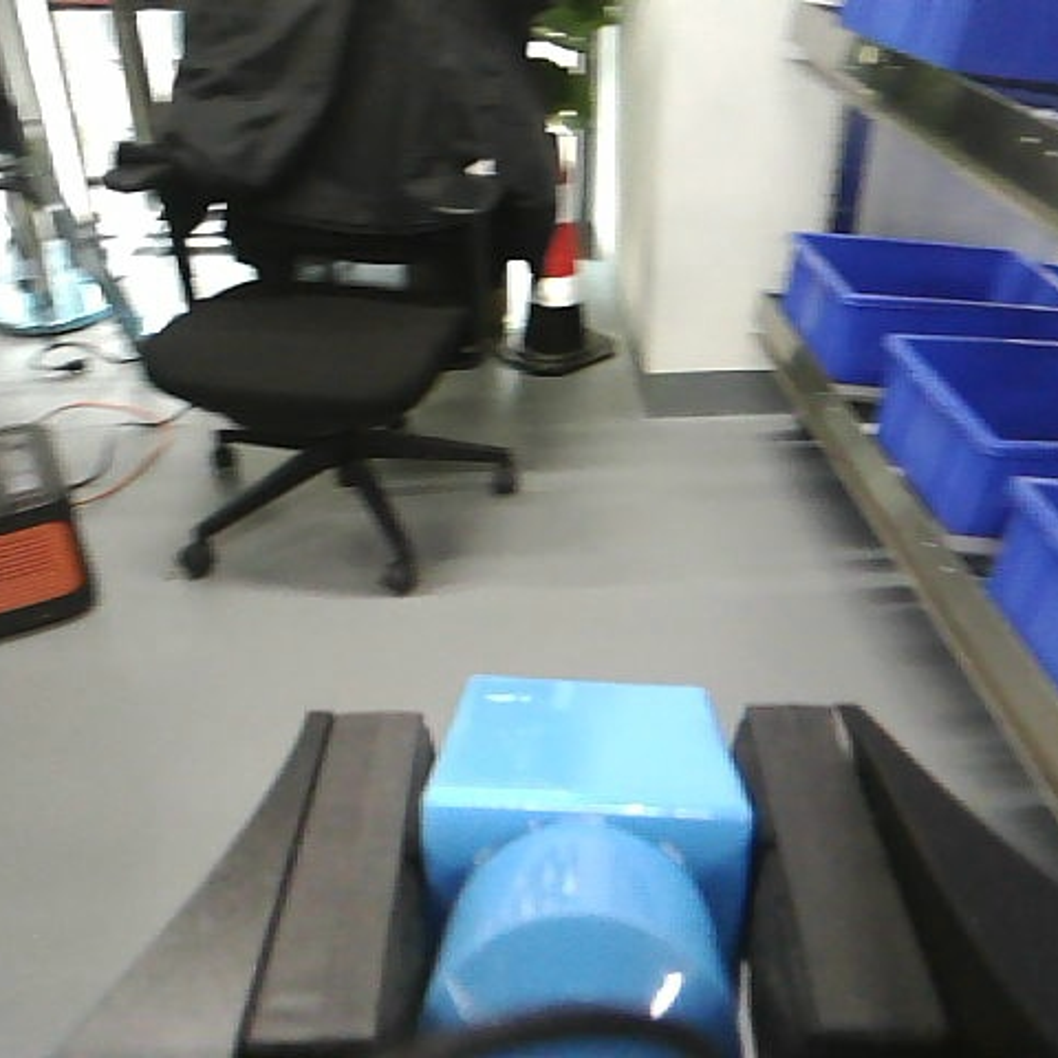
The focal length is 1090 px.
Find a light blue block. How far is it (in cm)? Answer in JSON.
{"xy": [538, 750], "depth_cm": 10.8}
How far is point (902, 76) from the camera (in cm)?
157.4
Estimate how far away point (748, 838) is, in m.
0.100
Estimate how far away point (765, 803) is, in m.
0.101
